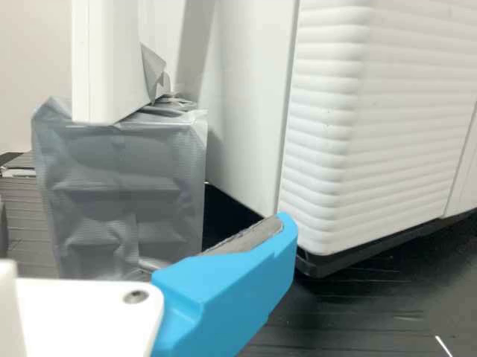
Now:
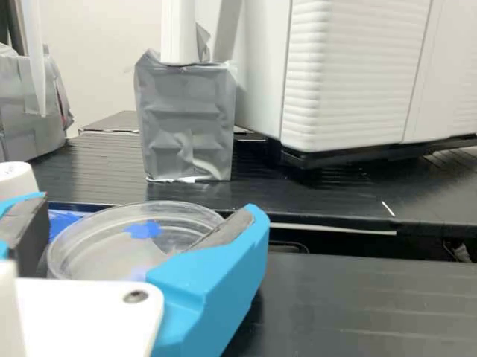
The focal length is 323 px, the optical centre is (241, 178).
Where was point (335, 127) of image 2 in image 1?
[361, 216]
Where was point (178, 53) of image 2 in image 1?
[103, 105]
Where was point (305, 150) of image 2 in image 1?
[316, 253]
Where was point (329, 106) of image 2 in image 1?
[355, 189]
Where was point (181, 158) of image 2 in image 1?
[120, 257]
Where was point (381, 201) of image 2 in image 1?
[435, 337]
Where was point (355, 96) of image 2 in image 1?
[392, 169]
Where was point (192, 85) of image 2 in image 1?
[134, 150]
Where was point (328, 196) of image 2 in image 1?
[352, 323]
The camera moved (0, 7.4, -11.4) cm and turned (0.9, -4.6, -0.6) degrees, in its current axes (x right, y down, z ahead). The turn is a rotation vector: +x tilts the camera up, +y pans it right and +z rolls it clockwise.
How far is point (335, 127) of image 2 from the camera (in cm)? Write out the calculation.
Same point in image 1: (361, 216)
Lens distortion: small
Corrected for the turn = (361, 216) rotated by (-0.9, 4.6, 0.6) degrees = (391, 224)
Shift in y = 224 - 127 = 97 px
Pixels from centre = 224 - 178 = 46 px
Depth = (focal length * move down - pixels from centre * move ahead) / shift = (323 * 7.4 - 46 * (-11.4)) / 97 = (2390.2 - (-524.4)) / 97 = 2914.6 / 97 = 30.0 cm
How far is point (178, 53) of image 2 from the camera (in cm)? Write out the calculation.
Same point in image 1: (103, 105)
Lens distortion: small
Corrected for the turn = (103, 105) rotated by (-0.9, 4.6, 0.6) degrees = (134, 111)
Shift in y = 111 - 53 = 58 px
Pixels from centre = 111 - 178 = -67 px
Depth = (focal length * move down - pixels from centre * move ahead) / shift = (323 * 7.4 - (-67) * (-11.4)) / 58 = (2390.2 - 763.8) / 58 = 1626.4 / 58 = 28.0 cm
